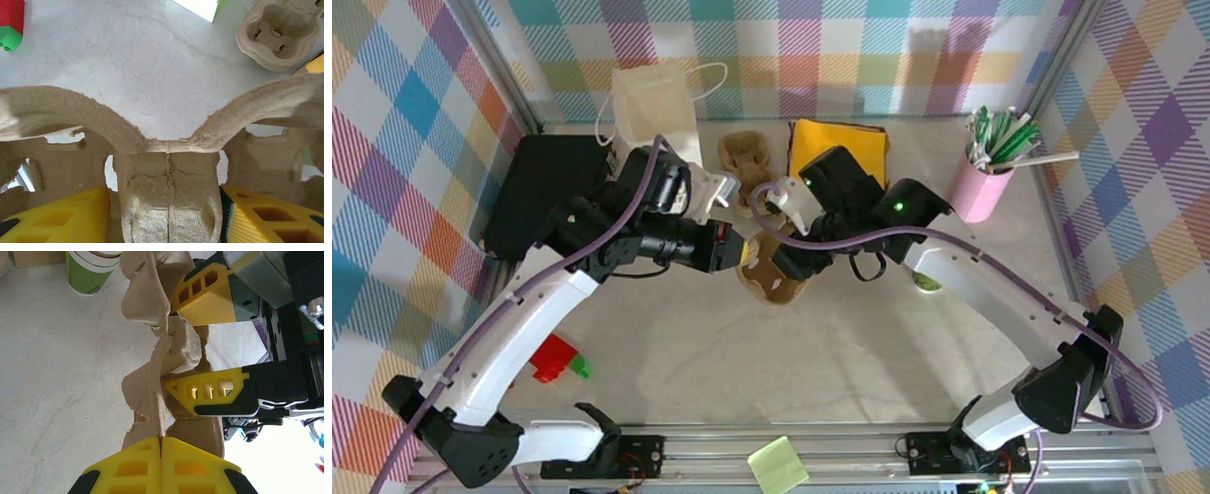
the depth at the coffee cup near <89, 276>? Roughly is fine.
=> approximately 31 cm
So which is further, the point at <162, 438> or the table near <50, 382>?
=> the table near <50, 382>
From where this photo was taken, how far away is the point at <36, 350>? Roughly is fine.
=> approximately 33 cm
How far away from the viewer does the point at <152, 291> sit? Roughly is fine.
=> approximately 12 cm
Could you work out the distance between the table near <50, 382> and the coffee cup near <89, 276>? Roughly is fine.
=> approximately 18 cm
